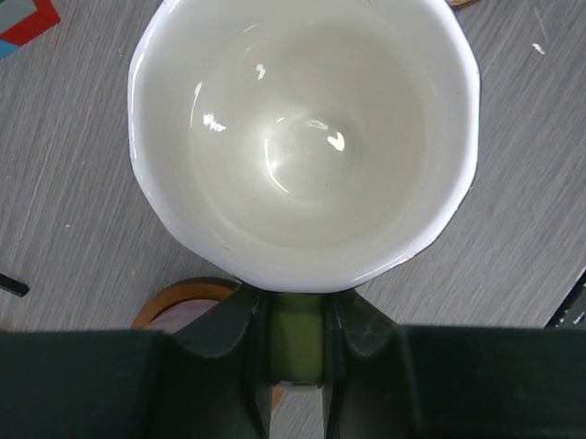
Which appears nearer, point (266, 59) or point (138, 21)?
point (266, 59)

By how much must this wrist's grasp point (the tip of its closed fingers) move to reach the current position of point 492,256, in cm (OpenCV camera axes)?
(12.2, 0.4, 9.1)

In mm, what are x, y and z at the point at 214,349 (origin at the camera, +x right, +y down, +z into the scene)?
(-13, 22, 67)

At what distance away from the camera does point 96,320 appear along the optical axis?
0.28 metres

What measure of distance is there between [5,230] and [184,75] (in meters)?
0.25

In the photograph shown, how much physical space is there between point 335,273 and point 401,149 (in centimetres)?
3.4

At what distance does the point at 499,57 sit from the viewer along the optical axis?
0.719 ft

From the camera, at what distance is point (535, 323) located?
245mm

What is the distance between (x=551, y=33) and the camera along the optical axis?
21.4cm

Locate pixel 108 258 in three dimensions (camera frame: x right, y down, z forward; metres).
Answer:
(-0.123, 0.026, 0.266)

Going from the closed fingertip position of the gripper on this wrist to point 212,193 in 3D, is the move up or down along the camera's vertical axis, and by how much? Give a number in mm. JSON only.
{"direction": "up", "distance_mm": 25}

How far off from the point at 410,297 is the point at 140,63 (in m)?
0.21

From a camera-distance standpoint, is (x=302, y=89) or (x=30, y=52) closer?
(x=302, y=89)

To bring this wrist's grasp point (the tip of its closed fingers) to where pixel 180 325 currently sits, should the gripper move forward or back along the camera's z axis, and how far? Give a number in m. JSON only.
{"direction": "forward", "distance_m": 0.080}

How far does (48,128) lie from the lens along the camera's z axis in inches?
9.98

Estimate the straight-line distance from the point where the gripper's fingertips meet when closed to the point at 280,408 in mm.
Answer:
170

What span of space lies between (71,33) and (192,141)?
20.3cm

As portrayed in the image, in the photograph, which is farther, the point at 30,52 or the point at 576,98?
the point at 30,52

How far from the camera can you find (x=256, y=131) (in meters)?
0.11

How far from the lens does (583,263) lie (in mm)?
235

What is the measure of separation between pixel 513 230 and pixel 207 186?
0.21 metres

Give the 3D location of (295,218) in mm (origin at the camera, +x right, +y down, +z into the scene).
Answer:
(1, 0, 101)

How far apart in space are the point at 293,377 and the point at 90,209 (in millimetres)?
209

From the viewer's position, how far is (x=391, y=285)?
0.25 metres

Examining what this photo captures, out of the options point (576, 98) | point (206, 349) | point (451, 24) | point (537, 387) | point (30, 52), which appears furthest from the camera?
point (30, 52)

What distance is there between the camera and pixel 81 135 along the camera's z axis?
0.25 metres

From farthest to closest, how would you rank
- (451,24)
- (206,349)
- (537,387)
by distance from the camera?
(451,24), (206,349), (537,387)
